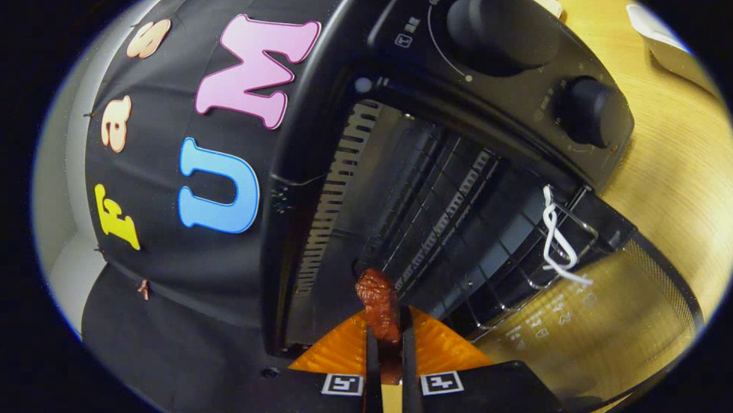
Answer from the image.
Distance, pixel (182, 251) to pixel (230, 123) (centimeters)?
61.8 cm.
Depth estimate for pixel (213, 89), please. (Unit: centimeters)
53.5 cm.
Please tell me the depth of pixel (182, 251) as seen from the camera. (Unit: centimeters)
77.1 cm.
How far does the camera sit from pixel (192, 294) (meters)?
0.816 m.
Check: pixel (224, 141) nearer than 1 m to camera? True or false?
True.
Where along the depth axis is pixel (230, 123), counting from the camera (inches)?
23.4 in.
